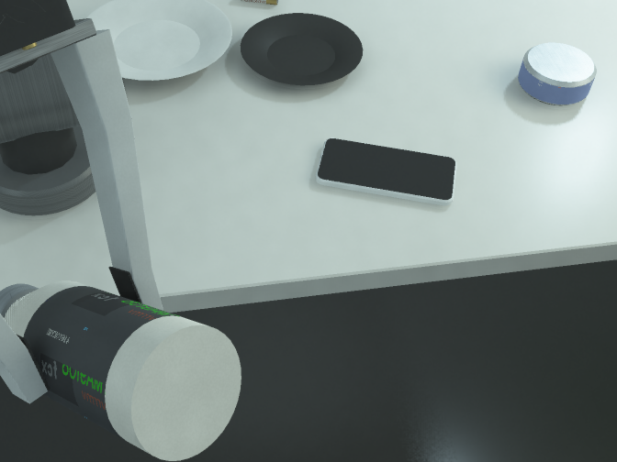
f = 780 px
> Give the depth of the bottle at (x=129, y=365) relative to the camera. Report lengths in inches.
approximately 9.7 inches
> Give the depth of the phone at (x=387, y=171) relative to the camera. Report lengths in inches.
approximately 33.0 inches
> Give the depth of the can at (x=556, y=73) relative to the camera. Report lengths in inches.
approximately 36.4 inches
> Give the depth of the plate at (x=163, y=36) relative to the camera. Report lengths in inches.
approximately 39.0 inches
